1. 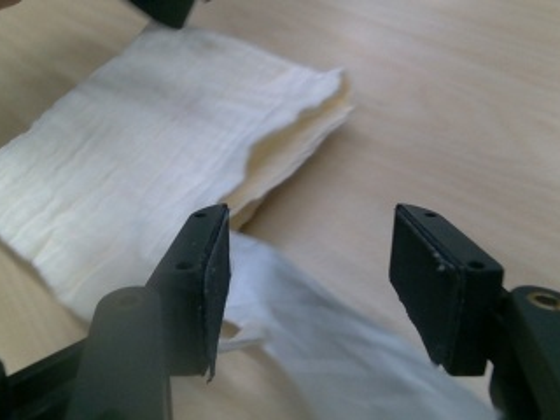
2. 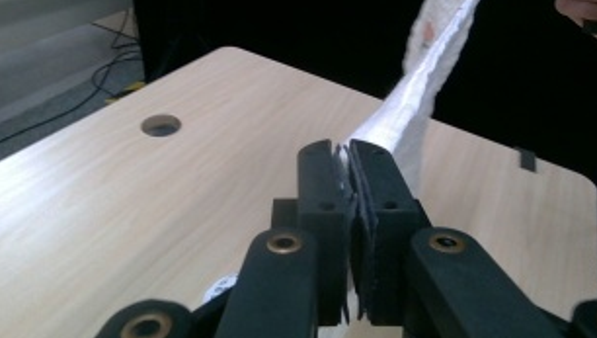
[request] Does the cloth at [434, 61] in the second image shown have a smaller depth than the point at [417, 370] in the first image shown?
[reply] No
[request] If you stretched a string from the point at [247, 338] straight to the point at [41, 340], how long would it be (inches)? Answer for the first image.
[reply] 3.3 inches
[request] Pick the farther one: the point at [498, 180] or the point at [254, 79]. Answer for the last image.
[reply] The point at [254, 79]
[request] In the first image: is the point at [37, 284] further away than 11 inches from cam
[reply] No
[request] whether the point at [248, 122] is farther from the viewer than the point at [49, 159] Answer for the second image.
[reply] Yes
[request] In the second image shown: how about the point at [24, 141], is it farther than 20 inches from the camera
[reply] Yes
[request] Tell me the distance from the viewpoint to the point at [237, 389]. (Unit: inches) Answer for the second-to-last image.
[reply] 5.1 inches
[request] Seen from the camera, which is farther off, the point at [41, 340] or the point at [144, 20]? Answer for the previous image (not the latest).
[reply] The point at [144, 20]
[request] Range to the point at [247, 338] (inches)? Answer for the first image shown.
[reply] 5.4 inches
